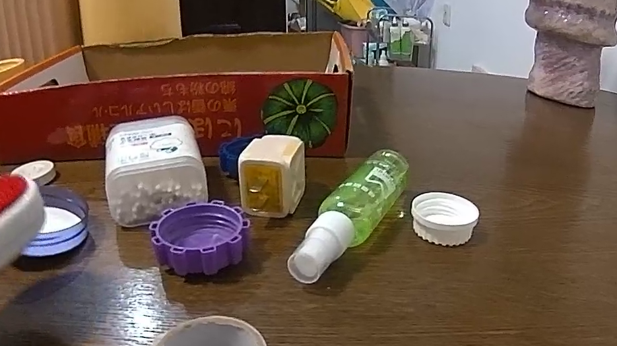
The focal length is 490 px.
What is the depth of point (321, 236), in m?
0.245
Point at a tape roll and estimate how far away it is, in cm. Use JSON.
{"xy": [214, 340], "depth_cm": 19.4}
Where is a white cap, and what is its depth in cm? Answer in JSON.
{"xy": [332, 232], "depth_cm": 24.7}
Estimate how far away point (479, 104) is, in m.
0.528
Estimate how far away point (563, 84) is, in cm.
54.5
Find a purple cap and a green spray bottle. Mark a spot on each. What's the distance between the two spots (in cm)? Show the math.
Purple cap: pixel (185, 244), depth ≈ 26.3 cm
Green spray bottle: pixel (361, 200), depth ≈ 26.9 cm
Offset in the image plane ≈ 9.9 cm
Depth offset = 26.9 - 26.3 = 0.6 cm
Distance = √(offset in the image plane² + depth offset²) = √(9.9² + 0.6²) = 9.9 cm
